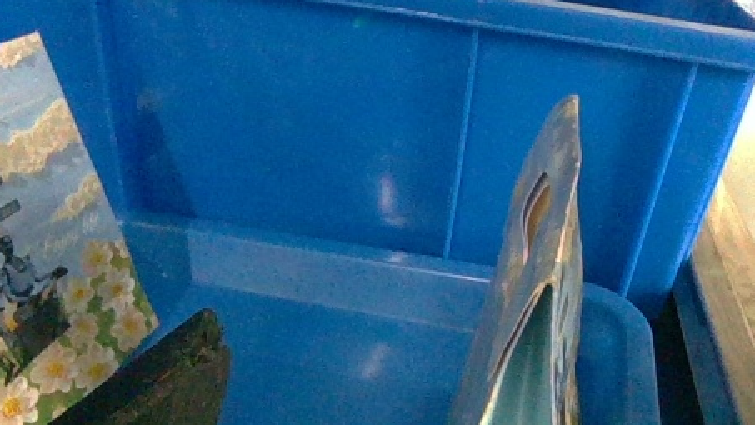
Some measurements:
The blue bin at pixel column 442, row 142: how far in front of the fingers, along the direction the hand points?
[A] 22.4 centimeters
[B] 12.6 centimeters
[A] 22.4 centimeters
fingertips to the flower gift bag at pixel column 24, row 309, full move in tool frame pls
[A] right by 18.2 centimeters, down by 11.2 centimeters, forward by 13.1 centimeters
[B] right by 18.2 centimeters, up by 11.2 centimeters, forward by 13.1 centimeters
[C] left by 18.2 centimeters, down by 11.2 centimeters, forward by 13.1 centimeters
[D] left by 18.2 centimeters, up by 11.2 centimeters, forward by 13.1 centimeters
[C] left by 18.2 centimeters, down by 11.2 centimeters, forward by 13.1 centimeters
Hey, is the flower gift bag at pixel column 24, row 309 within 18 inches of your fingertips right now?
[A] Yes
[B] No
[A] Yes
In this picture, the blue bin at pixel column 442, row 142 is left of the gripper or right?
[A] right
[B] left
[B] left
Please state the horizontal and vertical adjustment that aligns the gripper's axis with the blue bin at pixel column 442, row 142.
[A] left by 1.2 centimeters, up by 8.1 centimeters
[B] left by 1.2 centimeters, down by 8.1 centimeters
[B] left by 1.2 centimeters, down by 8.1 centimeters
